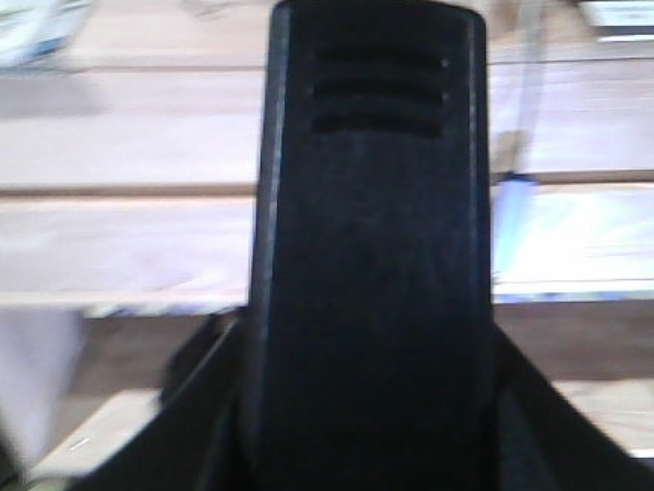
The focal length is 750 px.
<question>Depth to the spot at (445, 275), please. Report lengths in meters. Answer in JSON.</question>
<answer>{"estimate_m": 0.098}</answer>
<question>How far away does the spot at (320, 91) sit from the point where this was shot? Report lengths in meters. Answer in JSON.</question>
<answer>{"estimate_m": 0.102}</answer>
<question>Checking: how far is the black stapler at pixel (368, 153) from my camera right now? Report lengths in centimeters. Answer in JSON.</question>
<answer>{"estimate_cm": 10.1}</answer>
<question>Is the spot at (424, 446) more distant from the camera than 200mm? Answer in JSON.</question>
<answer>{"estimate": false}</answer>
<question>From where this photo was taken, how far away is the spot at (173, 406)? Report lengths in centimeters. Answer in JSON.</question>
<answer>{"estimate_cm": 9.6}</answer>
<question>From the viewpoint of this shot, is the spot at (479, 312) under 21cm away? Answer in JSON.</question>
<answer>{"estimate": true}</answer>
